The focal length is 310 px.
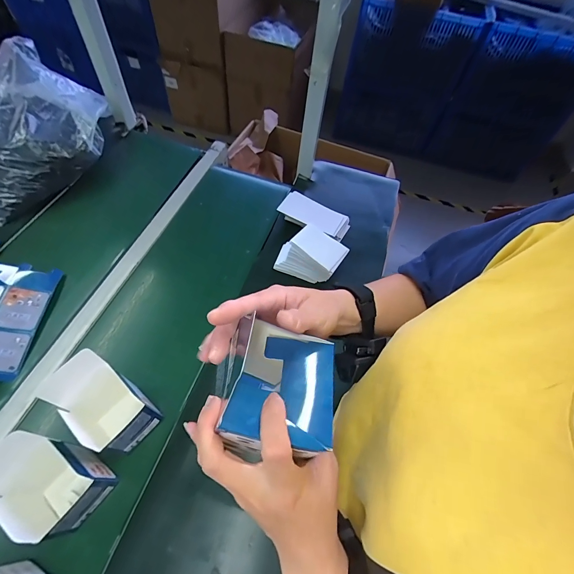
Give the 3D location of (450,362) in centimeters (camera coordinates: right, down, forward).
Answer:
(11.7, 5.4, 22.3)

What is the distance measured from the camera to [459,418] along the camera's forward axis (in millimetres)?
205

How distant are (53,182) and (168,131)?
1.304m

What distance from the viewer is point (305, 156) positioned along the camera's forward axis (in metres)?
0.929

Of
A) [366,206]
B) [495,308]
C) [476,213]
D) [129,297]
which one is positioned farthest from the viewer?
[476,213]

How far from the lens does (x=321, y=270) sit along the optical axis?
25.45 inches

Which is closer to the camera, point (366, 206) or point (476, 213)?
point (366, 206)

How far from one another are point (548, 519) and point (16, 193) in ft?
3.181

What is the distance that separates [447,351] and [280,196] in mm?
679

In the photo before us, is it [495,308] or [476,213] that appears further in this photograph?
[476,213]

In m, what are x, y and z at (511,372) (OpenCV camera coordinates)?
(0.143, 0.055, 0.199)

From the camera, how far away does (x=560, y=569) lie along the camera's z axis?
0.486 ft

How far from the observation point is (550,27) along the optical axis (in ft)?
4.098

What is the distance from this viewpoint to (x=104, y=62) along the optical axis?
0.772m

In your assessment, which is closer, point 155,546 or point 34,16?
point 155,546

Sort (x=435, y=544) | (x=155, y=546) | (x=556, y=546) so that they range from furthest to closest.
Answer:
(x=155, y=546) > (x=435, y=544) > (x=556, y=546)

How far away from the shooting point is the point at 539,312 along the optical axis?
20.4cm

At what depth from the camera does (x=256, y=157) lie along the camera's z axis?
1.284 m

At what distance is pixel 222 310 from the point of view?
8.48 inches

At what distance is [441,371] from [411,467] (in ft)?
0.224

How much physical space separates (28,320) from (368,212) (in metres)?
0.793

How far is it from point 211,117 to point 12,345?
1.629m

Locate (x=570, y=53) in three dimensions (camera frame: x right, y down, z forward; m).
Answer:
(1.248, -1.030, 1.373)
